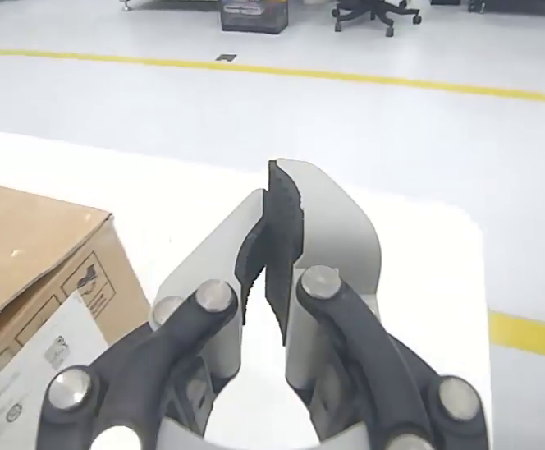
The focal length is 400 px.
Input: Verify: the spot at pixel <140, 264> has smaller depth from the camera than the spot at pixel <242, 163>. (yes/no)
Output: Yes
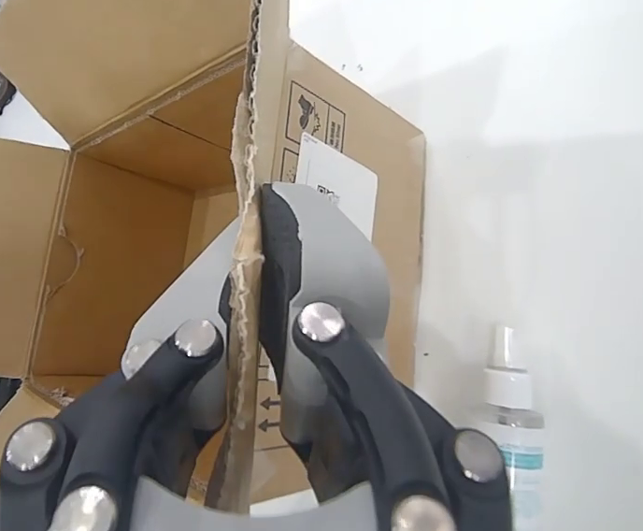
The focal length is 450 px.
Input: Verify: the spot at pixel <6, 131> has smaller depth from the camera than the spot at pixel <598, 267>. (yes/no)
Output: No
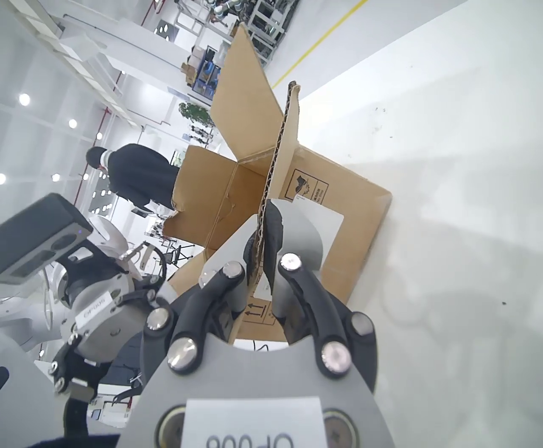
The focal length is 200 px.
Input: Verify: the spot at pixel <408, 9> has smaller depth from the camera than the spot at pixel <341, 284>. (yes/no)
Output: No
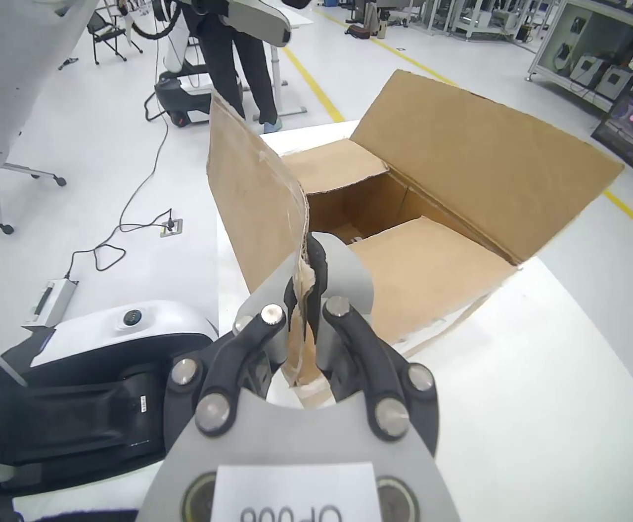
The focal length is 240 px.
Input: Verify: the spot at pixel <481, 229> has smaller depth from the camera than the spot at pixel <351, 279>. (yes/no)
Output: No
